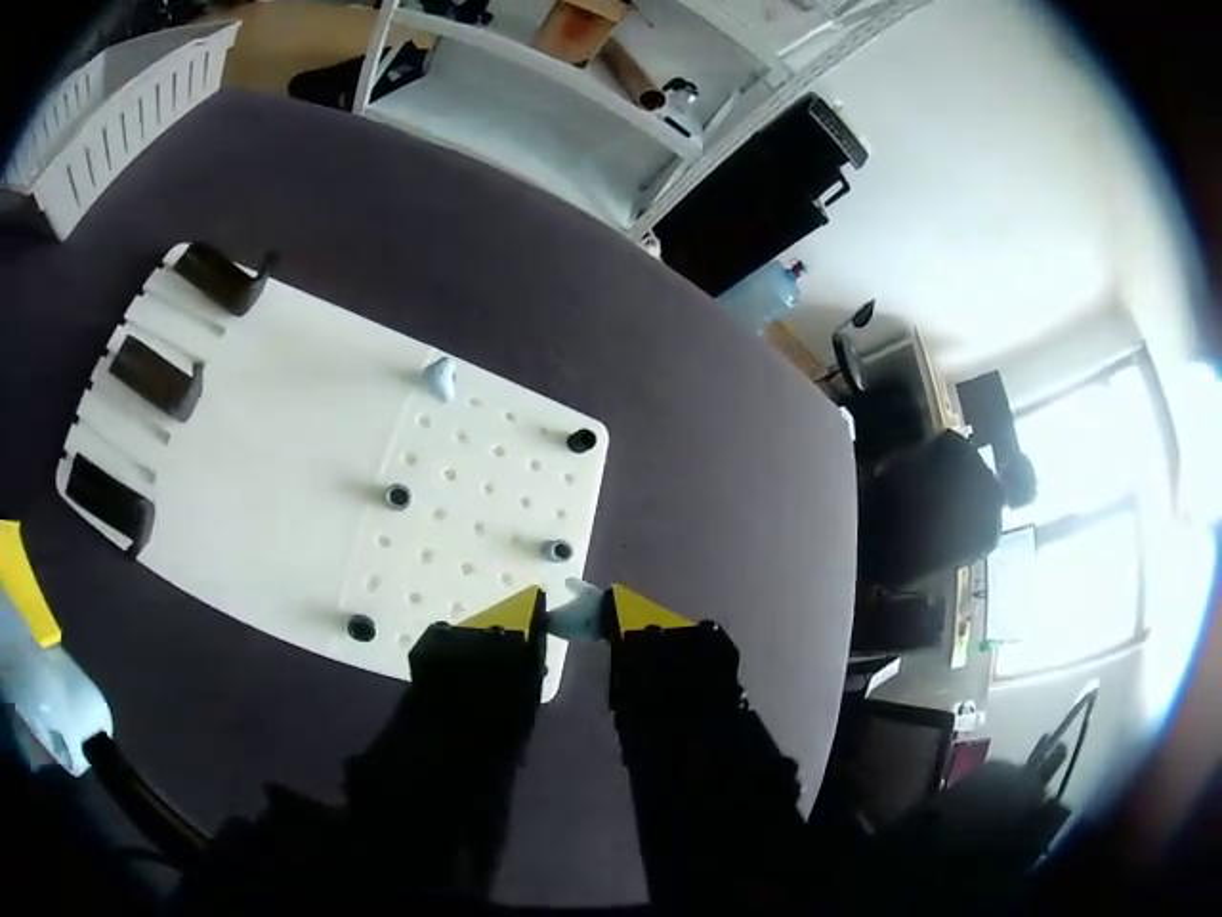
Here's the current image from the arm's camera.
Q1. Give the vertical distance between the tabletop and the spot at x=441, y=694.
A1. Its height is 4.7in.

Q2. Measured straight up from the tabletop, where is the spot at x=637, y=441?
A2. Its height is 0.0in.

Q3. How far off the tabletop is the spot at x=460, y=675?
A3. Its height is 4.7in.

